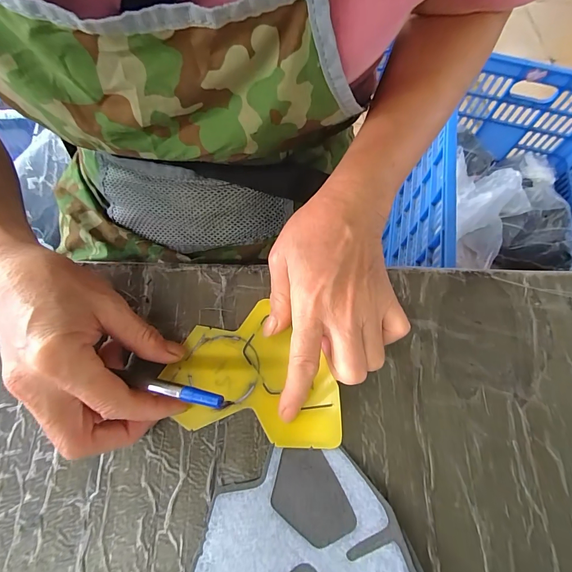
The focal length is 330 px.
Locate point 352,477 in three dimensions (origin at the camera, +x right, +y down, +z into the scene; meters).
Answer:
(0.042, 0.122, 0.207)

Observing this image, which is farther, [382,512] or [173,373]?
[173,373]

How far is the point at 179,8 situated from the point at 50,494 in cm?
27.4

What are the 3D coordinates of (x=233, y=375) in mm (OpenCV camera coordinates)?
(-37, 63, 230)

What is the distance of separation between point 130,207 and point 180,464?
227 mm

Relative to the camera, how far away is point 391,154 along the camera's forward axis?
235 mm

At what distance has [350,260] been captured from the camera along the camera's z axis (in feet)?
0.686

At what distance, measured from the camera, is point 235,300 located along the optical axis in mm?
251

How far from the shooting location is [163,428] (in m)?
0.221

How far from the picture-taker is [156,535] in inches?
7.86

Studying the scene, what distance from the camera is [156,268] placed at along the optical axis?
10.08 inches

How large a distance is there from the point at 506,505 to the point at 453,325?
0.119 meters

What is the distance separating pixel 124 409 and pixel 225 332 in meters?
0.080

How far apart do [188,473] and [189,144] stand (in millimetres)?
213

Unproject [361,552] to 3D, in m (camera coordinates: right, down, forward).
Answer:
(0.044, 0.155, 0.189)

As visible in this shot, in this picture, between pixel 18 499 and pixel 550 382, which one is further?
pixel 550 382

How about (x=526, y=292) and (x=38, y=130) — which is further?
(x=38, y=130)

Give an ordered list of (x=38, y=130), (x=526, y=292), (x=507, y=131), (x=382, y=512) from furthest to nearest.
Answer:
(x=507, y=131) > (x=38, y=130) > (x=526, y=292) > (x=382, y=512)

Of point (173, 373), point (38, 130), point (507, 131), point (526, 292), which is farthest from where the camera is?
point (507, 131)

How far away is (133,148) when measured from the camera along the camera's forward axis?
0.711 ft

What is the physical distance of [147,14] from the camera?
141 mm

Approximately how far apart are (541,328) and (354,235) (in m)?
0.171

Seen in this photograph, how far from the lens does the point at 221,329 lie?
0.241 m
